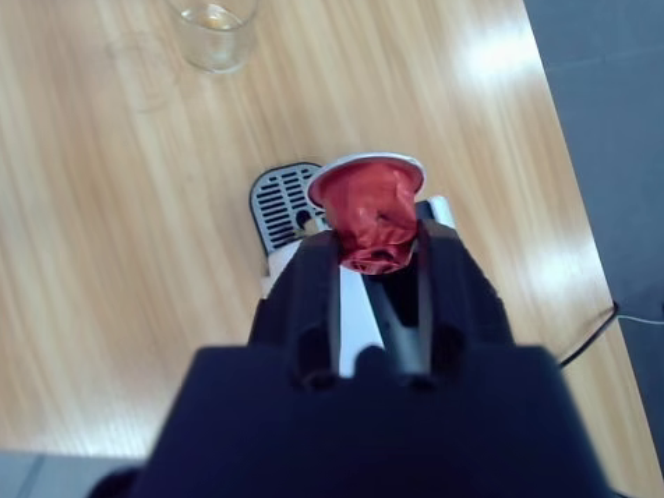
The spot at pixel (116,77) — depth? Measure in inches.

About 14.9 in

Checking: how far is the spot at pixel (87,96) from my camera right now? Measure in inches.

About 14.7 in

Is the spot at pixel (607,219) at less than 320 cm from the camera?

Yes

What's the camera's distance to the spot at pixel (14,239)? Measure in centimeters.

About 35.1 cm

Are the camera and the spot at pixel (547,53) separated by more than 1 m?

Yes

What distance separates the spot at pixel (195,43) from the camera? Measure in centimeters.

About 38.4 cm

